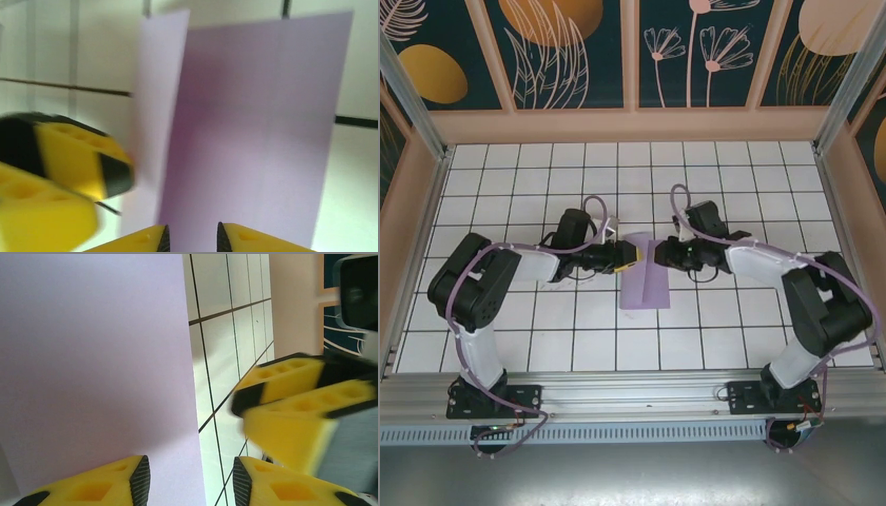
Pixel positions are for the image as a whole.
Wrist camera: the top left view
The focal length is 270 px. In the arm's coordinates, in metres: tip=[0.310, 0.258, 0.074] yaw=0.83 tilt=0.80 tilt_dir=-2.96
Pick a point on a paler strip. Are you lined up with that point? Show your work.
Paler strip: at (161, 90)
Where the gripper would land if lowered straight down: (266, 202)
Gap right in the image ≈ -0.071 m
Gap up in the image ≈ 0.068 m
Image right, in the arm's axes = (cos(yaw), sin(yaw)) = (cos(0.83), sin(0.83)) = (0.675, 0.738)
Image up, in the arm's axes = (-sin(yaw), cos(yaw)) = (-0.738, 0.675)
Move = gap right · image right + gap up · image up = -0.071 · (0.675, 0.738) + 0.068 · (-0.738, 0.675) = (-0.098, -0.006) m
New position = tip + move = (0.310, 0.258) + (-0.098, -0.006) = (0.212, 0.252) m
Distance to move = √((-0.098)² + (-0.006)²) = 0.098 m
Lined up (within 0.02 m)? 0.098 ≥ 0.02, so no
